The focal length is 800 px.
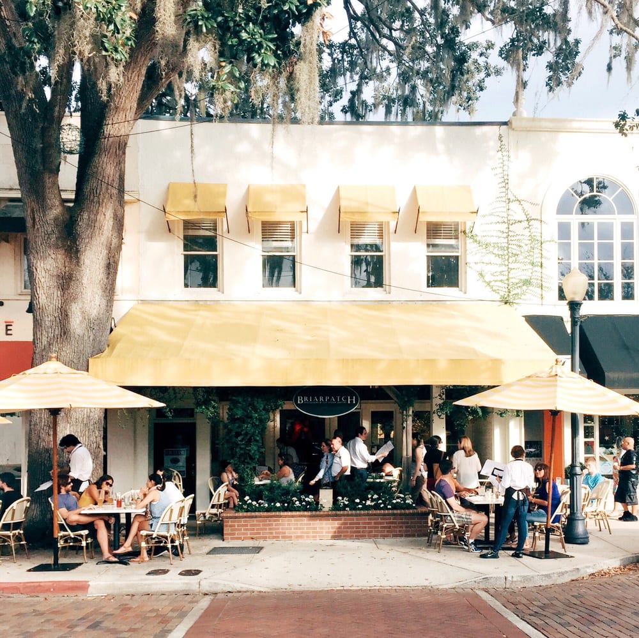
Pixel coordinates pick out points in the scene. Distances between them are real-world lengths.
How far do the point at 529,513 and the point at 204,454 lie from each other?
701 centimetres

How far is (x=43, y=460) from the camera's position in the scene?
1255 cm

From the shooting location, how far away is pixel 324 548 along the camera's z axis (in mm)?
12141

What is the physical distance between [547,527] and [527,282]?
6076 millimetres

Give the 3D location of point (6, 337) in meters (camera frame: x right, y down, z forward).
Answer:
(-6.11, 0.36, 15.65)

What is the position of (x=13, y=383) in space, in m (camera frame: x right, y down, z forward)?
(-4.00, 0.84, 10.52)

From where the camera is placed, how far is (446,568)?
1057 centimetres

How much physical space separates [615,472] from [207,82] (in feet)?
35.2

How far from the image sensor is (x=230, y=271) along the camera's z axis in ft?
53.0

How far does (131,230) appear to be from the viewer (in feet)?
52.6

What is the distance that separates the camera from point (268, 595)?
9539 millimetres

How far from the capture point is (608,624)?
26.1 ft

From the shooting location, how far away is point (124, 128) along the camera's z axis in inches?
508

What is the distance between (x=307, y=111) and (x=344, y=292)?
403 cm

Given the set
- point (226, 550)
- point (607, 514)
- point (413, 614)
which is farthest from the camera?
point (607, 514)

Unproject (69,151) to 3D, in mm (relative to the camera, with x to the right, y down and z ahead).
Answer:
(-4888, -3271, 15695)

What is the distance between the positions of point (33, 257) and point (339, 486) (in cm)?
623

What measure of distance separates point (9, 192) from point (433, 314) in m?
8.65

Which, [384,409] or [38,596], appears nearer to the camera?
[38,596]

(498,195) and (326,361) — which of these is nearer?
(326,361)

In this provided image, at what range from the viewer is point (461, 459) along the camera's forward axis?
13594 millimetres

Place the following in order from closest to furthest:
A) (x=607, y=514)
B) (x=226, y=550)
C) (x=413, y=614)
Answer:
(x=413, y=614) < (x=226, y=550) < (x=607, y=514)

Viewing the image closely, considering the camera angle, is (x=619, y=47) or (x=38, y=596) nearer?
(x=38, y=596)
